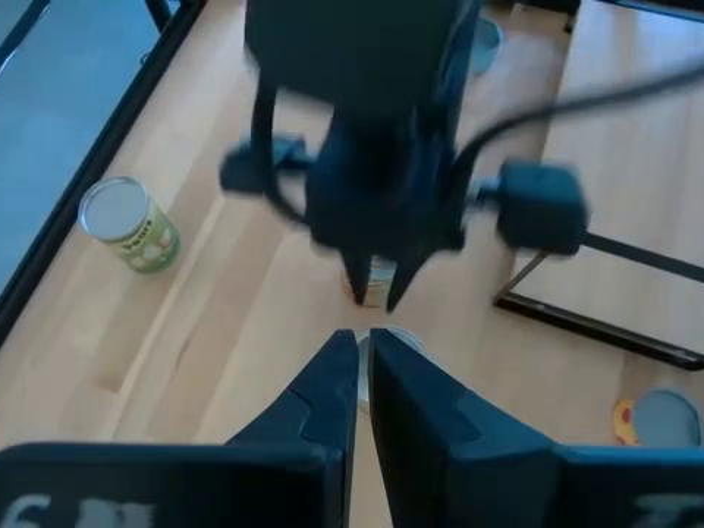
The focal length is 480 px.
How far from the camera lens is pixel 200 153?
1.868 ft

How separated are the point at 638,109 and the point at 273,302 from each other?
0.459 m

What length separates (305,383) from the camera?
7.6 centimetres

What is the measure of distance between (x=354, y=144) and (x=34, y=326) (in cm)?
47.1

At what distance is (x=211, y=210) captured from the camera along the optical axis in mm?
544

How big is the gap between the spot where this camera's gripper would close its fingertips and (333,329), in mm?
394

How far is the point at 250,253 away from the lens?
20.74 inches

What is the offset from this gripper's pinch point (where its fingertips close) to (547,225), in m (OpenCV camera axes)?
(0.087, -0.038, 0.114)

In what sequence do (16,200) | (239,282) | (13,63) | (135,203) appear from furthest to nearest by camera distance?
(13,63) > (16,200) > (239,282) > (135,203)

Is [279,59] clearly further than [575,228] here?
No

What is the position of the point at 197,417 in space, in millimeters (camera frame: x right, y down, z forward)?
(-156, 154, 464)

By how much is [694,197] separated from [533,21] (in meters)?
0.310

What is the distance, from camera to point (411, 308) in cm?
51.0

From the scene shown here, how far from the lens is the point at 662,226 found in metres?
0.504

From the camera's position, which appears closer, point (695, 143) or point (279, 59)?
point (279, 59)

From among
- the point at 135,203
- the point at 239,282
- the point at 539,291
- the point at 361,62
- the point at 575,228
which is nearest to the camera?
the point at 361,62

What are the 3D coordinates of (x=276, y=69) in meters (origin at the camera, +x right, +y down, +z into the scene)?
(-0.023, -0.059, 0.144)

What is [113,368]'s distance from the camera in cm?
47.7

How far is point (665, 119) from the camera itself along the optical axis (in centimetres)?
55.0

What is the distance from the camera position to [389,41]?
134mm

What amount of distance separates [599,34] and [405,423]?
66.0 cm

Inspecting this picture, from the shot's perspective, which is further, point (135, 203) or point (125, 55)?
point (125, 55)

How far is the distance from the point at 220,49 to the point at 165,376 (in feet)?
1.418

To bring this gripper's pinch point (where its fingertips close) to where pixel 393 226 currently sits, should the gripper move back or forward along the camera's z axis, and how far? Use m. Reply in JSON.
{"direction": "forward", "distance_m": 0.077}

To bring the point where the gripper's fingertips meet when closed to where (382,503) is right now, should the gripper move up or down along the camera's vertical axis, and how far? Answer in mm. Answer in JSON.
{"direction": "down", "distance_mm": 204}

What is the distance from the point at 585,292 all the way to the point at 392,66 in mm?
409

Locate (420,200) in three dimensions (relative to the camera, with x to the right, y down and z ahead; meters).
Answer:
(0.025, -0.024, 0.183)
